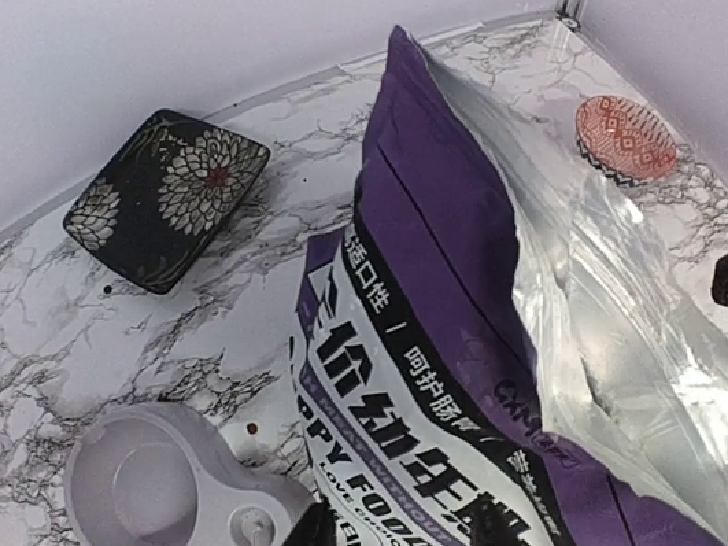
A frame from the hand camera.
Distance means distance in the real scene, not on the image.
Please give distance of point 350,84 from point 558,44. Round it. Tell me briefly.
Just about 31 cm.
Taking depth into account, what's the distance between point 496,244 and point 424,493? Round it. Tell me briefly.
~10 cm
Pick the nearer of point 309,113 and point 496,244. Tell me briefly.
Point 496,244.
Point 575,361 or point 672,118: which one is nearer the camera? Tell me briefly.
Point 575,361 is nearer the lens.
